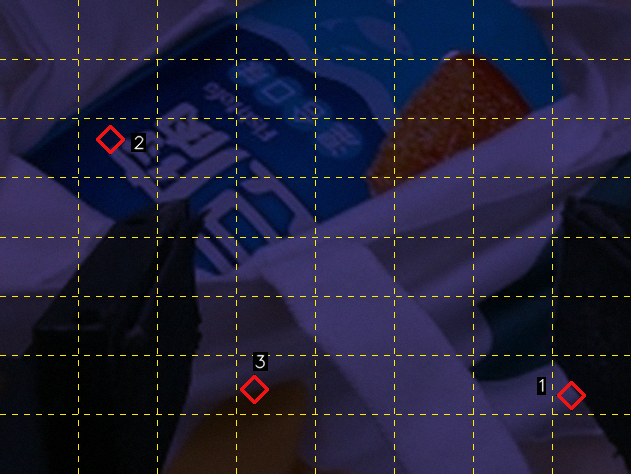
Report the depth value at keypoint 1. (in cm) Measured from the camera, keypoint 1 is 22.2 cm away.
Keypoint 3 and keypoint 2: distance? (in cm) A string stretched from keypoint 3 to keypoint 2 would measure 11.4 cm.
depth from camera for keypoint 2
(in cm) Keypoint 2 appears at a camera distance of 24.6 cm.
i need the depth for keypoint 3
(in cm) In this image, the depth of keypoint 3 is roughly 18.0 cm.
